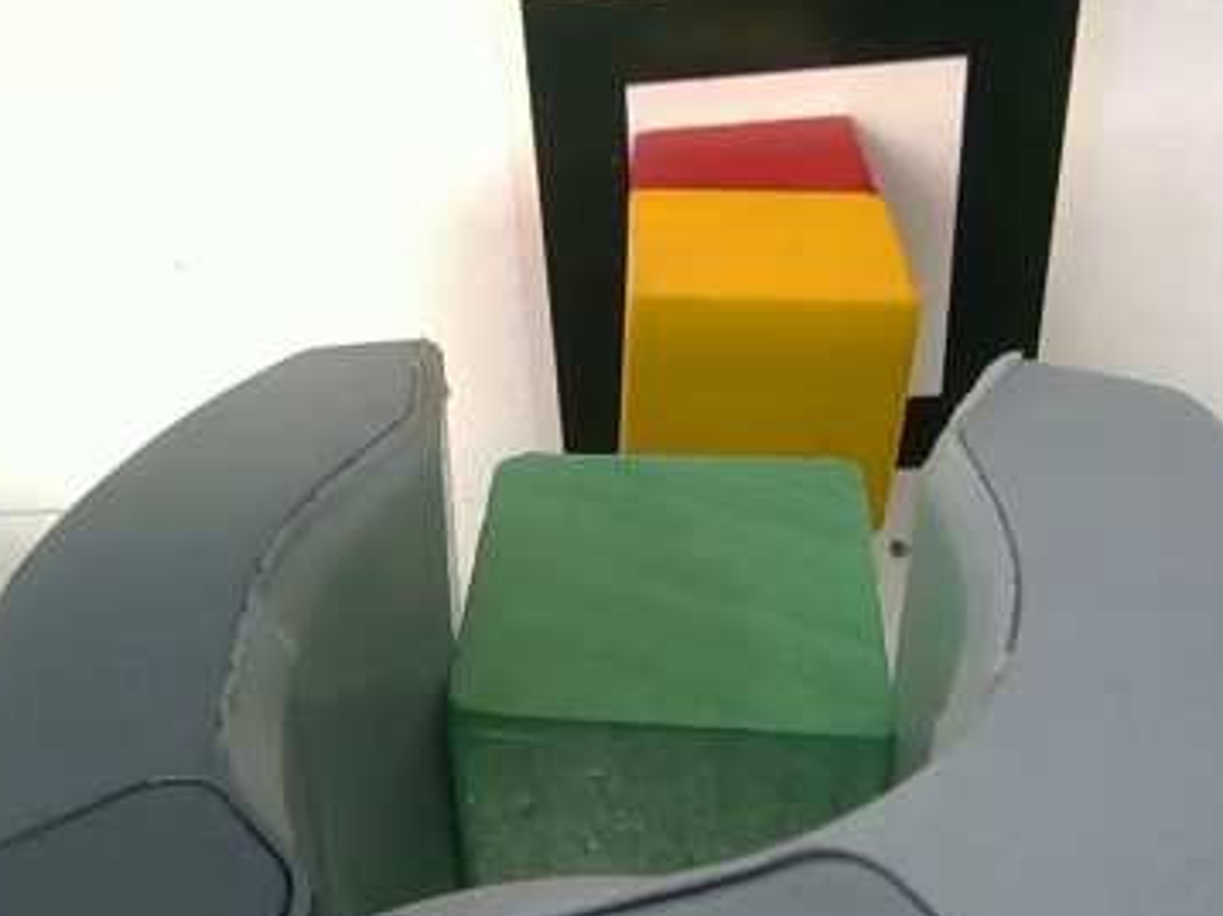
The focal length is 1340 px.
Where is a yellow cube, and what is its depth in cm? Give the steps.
Location: (770, 340)
Opposite edges: (628, 349), (911, 360)
Size in pixels = √((911 − 628)² + (360 − 349)²) = 283 px
True size ≈ 3.9 cm
Distance = focal length × true size / size in pixels = 1340 × 3.9 / 283 = 18.5 cm
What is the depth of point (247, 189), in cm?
27.0
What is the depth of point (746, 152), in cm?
23.7
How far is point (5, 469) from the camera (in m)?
0.32
